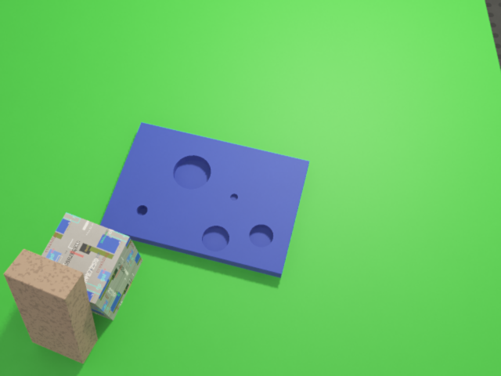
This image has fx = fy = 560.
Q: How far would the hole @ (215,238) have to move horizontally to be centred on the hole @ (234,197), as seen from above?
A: about 5.2 cm
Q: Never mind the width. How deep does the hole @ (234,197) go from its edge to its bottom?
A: about 0.4 cm
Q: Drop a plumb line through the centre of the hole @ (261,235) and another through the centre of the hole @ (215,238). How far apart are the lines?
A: about 4.9 cm
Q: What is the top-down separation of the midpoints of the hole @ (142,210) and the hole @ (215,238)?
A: about 8.8 cm
